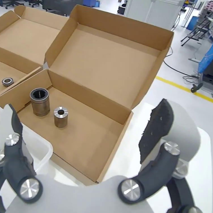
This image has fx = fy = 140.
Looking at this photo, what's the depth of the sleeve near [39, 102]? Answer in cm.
36.2 centimeters

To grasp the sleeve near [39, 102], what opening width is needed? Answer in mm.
47 millimeters

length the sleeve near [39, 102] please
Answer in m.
0.083 meters

